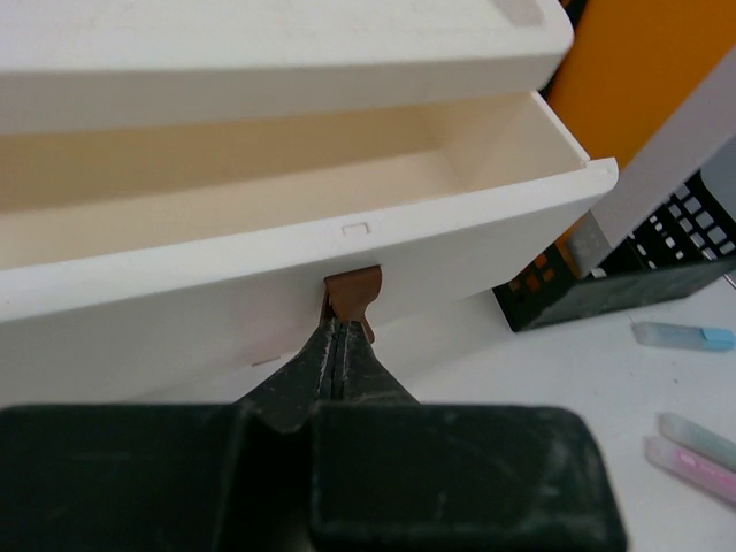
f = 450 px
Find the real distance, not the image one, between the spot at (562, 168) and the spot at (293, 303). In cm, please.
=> 13.7
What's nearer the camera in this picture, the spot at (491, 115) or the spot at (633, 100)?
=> spot at (491, 115)
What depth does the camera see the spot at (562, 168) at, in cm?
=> 20.1
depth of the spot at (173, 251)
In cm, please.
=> 12.1
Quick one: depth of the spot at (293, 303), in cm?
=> 15.0
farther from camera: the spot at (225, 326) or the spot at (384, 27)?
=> spot at (384, 27)
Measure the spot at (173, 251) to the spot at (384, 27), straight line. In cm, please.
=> 12.5
